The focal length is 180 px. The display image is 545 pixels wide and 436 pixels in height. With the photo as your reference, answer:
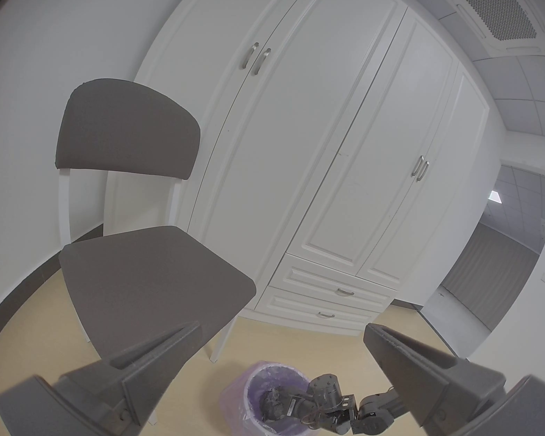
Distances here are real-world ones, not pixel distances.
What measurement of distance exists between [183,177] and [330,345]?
1.13 m

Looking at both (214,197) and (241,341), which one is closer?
(214,197)

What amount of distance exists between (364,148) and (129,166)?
752 millimetres

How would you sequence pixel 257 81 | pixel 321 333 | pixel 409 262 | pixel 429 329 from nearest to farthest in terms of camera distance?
pixel 257 81
pixel 409 262
pixel 321 333
pixel 429 329

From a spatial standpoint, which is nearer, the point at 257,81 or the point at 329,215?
the point at 257,81

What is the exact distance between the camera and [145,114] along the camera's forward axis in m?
0.34

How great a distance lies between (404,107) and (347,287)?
2.872 feet

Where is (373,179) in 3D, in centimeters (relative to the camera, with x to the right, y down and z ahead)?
(40.8, -16.6, 66.8)

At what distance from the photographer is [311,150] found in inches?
24.39

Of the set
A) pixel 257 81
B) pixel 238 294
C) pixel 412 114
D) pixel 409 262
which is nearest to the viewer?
pixel 238 294

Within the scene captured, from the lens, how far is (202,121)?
55.3cm

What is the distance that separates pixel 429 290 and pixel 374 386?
1.90m

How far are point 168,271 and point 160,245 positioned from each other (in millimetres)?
108

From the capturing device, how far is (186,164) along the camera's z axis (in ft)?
1.72

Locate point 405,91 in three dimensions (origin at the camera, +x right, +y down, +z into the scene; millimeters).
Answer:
(536, -541, 552)

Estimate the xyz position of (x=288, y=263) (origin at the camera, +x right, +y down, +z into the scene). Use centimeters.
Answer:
(6.7, 19.5, 75.5)

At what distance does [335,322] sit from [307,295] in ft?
1.08

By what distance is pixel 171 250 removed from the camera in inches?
17.41

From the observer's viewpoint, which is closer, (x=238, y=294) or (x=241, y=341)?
(x=238, y=294)

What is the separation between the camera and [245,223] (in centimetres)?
68.5

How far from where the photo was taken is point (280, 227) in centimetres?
70.2

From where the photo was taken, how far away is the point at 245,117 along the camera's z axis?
56.5cm

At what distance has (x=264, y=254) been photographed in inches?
28.98
